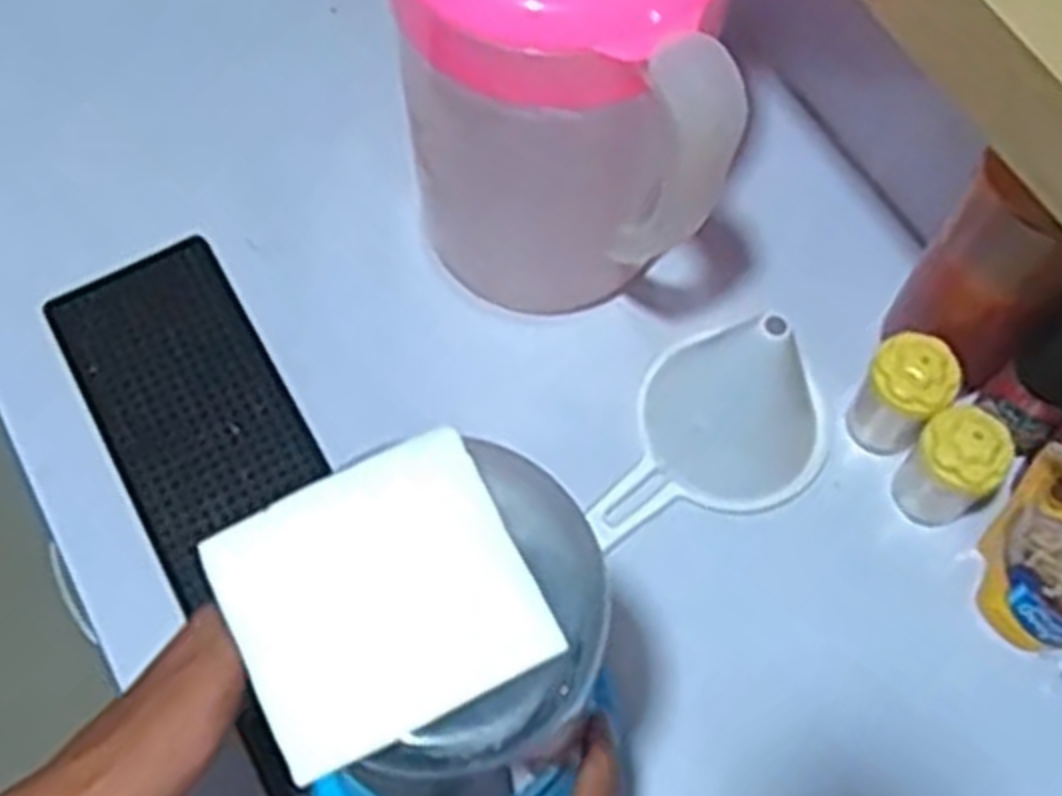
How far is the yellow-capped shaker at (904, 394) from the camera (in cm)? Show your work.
Endpoints: (851, 439), (947, 345)
True size ≈ 7.1 cm
Size in the image = √((947 − 851)² + (439 − 345)²) = 134 px
Focal length ≈ 1250 px
Distance from the camera = focal length × true size / size in the image = 1250 × 7.1 / 134 = 66.2 cm
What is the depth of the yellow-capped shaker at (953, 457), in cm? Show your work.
Endpoints: (988, 412), (918, 526)
True size ≈ 6.8 cm
Size in the image = √((988 − 918)² + (526 − 412)²) = 134 px
Distance from the camera = focal length × true size / size in the image = 1250 × 6.8 / 134 = 63.4 cm
